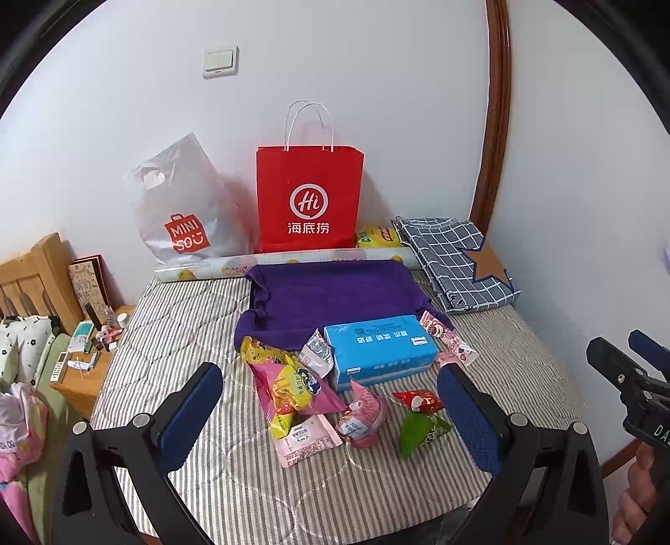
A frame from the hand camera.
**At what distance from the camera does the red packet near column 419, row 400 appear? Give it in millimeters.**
284

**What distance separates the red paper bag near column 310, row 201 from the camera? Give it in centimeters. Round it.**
55

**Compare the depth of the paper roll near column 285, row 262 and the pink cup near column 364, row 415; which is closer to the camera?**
pink cup

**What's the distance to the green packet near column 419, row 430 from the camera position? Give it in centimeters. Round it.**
26

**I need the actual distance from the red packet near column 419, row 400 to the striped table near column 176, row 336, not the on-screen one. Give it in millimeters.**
413

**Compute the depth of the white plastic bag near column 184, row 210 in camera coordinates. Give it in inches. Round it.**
18

